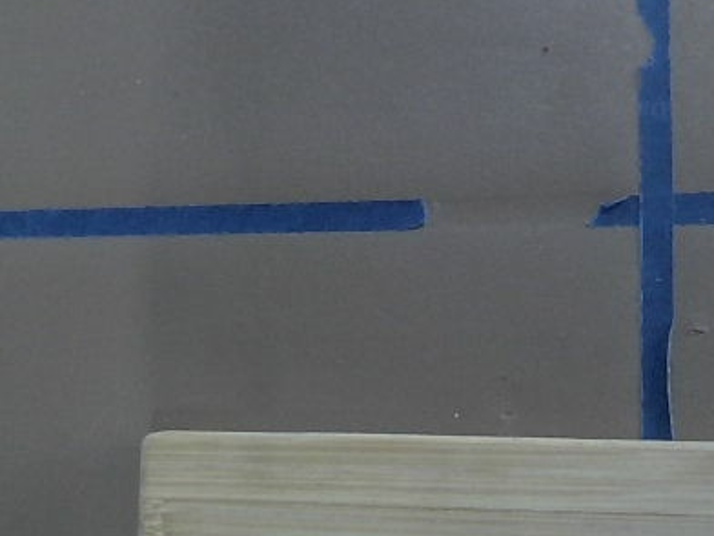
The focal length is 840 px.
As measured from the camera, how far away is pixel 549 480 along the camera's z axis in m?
0.238

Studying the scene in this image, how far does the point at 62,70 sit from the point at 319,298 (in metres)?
0.123

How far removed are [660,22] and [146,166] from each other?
175 millimetres

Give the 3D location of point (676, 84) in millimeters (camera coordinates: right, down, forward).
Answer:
(100, -57, 259)

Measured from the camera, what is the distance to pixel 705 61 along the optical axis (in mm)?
258

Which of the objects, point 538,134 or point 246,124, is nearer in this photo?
point 538,134

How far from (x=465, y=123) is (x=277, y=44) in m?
0.070

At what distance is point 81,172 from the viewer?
0.299 metres

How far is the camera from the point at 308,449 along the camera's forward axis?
25.4 centimetres

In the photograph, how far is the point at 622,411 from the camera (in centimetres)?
25.2

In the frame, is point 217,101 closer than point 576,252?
No

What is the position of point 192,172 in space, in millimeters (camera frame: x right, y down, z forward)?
(-55, -32, 290)

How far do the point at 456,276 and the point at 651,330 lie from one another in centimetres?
6.3

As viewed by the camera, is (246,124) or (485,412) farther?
(246,124)

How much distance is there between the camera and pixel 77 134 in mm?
301

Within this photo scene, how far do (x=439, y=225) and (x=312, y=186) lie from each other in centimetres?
4.5

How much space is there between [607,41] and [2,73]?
209 millimetres

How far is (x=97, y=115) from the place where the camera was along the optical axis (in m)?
0.300

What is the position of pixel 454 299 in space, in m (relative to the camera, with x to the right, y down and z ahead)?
(0.031, 0.010, 0.267)

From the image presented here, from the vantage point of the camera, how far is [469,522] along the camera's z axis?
0.241 m

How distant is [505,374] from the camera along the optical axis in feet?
0.855
